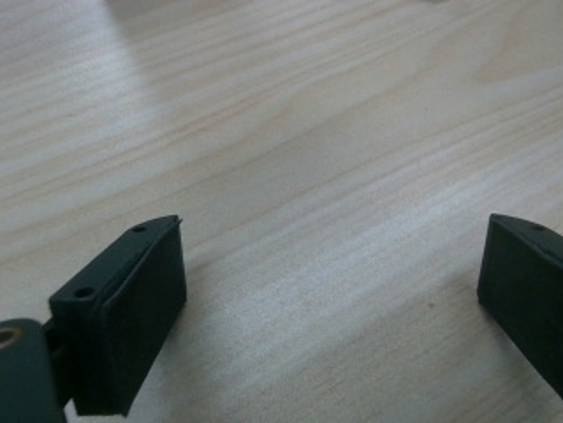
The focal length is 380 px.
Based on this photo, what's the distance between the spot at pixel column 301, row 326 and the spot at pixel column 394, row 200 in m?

0.047 metres

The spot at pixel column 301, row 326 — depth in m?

0.097 metres

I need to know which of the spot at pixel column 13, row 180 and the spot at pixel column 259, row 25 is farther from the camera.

the spot at pixel column 259, row 25

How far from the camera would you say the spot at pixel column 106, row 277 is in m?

0.064 metres

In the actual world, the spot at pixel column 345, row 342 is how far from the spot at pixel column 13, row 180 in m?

0.111 metres

